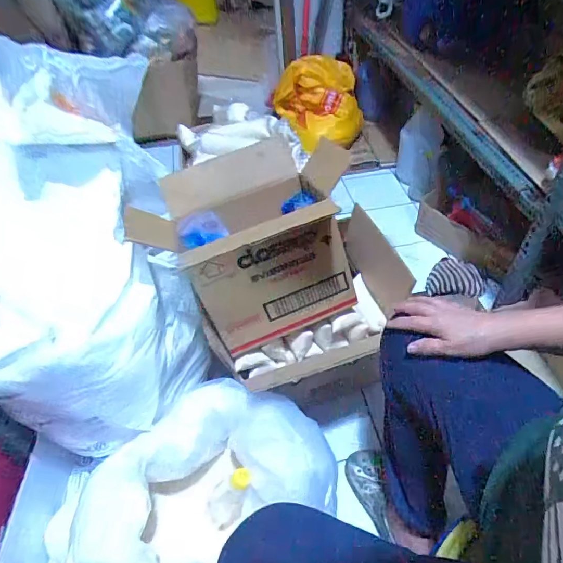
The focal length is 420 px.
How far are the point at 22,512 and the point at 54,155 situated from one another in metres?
0.605

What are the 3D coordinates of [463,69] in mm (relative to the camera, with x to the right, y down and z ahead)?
(447, -516, 995)

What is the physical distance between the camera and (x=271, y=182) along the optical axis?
824 mm

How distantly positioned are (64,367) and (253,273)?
29.5 centimetres

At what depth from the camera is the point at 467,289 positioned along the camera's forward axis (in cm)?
111.8

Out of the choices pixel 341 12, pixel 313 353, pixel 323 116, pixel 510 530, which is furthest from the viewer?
pixel 341 12

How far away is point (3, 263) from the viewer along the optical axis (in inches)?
27.37

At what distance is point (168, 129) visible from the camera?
1.936m

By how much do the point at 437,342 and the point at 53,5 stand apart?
1.628 meters

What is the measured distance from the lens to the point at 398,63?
157.8 centimetres

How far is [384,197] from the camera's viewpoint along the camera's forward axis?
145.1cm

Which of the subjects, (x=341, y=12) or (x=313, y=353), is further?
(x=341, y=12)

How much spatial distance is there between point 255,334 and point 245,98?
1.818 metres

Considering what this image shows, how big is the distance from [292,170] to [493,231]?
592mm

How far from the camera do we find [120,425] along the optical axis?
2.371 feet

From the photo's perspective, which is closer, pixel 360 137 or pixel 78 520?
pixel 78 520

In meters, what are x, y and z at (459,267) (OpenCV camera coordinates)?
(0.525, -0.040, 1.167)

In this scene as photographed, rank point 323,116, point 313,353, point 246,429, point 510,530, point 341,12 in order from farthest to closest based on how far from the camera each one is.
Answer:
point 341,12, point 323,116, point 313,353, point 246,429, point 510,530

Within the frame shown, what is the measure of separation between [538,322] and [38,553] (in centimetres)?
87.6

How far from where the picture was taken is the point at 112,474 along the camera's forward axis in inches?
26.06

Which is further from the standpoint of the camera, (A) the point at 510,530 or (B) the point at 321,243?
(B) the point at 321,243

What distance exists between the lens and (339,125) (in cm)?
159.1

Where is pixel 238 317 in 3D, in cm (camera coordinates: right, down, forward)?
(-7.0, 6.2, 72.4)
